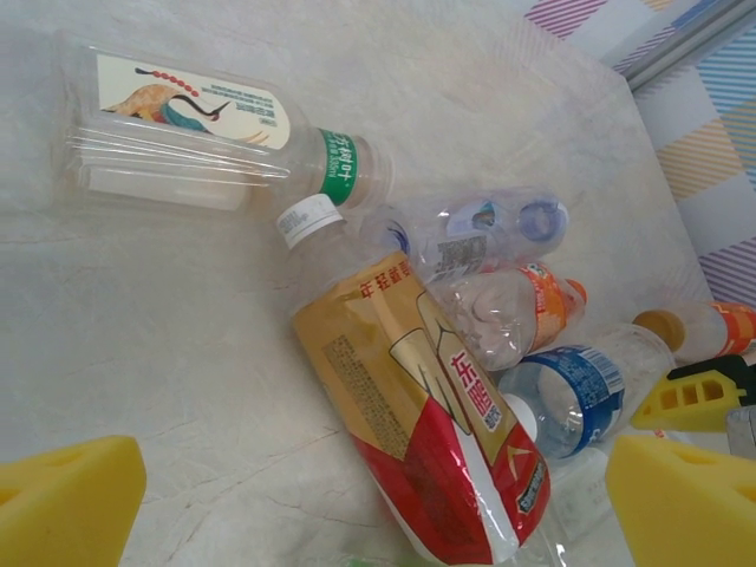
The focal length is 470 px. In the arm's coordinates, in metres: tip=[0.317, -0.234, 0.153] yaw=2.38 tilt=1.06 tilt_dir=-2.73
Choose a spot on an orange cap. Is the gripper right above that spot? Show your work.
Orange cap: at (659, 321)
Spot straight below the gripper: (189, 492)
Error right in the image ≈ 0.368 m
Error up in the image ≈ 0.146 m
Image right, in the arm's axes = (cos(yaw), sin(yaw)) = (cos(2.38), sin(2.38)) = (-0.724, 0.690)
Image up, in the arm's axes = (-sin(yaw), cos(yaw)) = (-0.690, -0.724)
Move = error right * image right + error up * image up = 0.368 * (-0.724, 0.690) + 0.146 * (-0.690, -0.724) = (-0.367, 0.148) m
Target = tip + move = (0.317, -0.234) + (-0.367, 0.148) = (-0.050, -0.086) m
Distance to move = sqrt((-0.367)^2 + 0.148^2) = 0.396 m
Lined up (within 0.02 m)? 0.396 >= 0.02, so no
